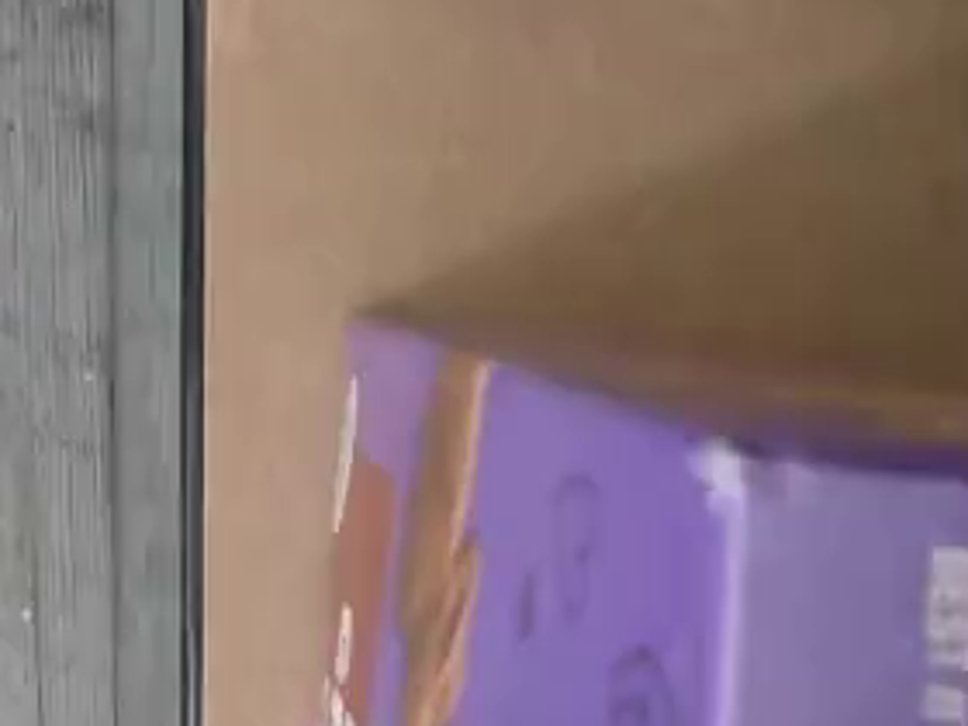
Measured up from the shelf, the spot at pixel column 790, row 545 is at 20.1 centimeters.
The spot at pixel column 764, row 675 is 20.1 centimeters above the shelf.
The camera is 30.3 centimeters above the shelf.
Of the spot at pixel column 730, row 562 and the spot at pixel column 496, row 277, the spot at pixel column 496, row 277 is lower.
